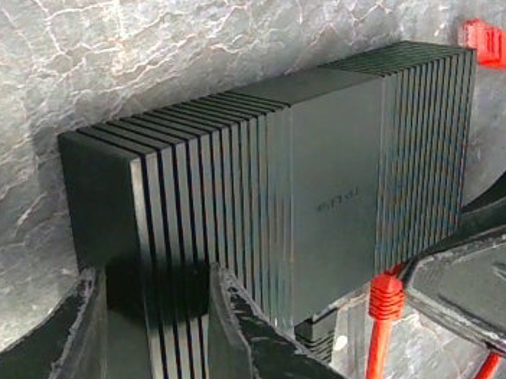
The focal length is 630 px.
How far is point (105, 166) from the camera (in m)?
0.14
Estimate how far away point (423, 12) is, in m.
0.22
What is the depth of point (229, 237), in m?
0.15
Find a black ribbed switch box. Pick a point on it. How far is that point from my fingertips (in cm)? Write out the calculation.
Where the fingertips would meet: pixel (157, 284), depth ≈ 14.9 cm
Black ribbed switch box: pixel (284, 179), depth ≈ 16.0 cm
Forward = object depth − fingertip depth = 16.0 − 14.9 = 1.1 cm
Right of the fingertips ≈ 3.2 cm
Down from the fingertips ≈ -2.5 cm
Straight-line distance = √(forward² + right² + down²) = √(1.1² + 3.2² + (-2.5)²) = 4.2 cm
